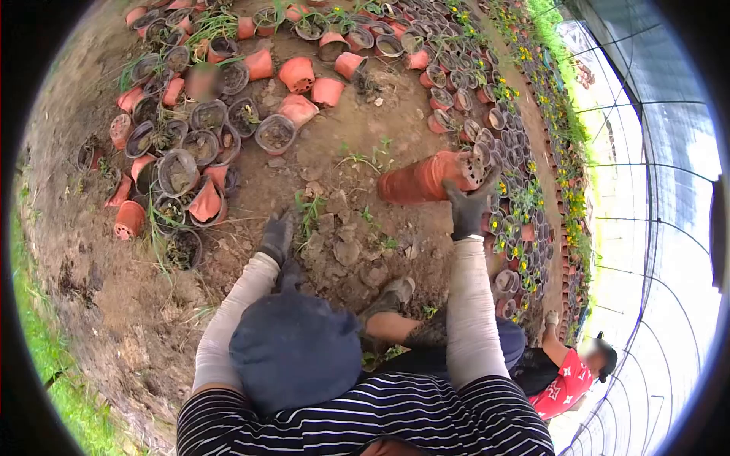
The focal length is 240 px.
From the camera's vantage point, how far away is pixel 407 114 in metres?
0.72

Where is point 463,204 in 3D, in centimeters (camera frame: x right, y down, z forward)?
(16.8, -5.2, 39.3)

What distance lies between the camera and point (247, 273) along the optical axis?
1.162 ft

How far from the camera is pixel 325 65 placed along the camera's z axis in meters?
0.59

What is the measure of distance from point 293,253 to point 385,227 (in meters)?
0.28

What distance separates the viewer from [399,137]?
71.2 centimetres

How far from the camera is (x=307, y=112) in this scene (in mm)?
534

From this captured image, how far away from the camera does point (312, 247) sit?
55.7 cm

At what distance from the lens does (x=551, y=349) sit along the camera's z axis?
80.8 centimetres

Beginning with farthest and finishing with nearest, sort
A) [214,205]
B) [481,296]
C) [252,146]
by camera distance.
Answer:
[252,146]
[214,205]
[481,296]

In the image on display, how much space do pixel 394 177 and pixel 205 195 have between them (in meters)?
0.44

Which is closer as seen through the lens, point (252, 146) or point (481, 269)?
point (481, 269)

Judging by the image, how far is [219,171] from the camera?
0.43 m

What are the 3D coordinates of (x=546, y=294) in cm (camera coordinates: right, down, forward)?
(131.4, 44.4, 132.7)

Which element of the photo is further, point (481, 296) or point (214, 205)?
point (214, 205)

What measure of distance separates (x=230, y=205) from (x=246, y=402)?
18.86 inches

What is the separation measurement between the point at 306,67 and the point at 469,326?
681 mm

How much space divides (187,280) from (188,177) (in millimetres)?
278

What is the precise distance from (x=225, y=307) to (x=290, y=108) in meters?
0.48

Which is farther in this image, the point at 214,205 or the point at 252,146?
the point at 252,146

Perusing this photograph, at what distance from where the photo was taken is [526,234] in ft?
3.08

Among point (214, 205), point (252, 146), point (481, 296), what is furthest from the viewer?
point (252, 146)

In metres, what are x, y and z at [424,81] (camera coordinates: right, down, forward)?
(0.207, -0.573, 0.723)
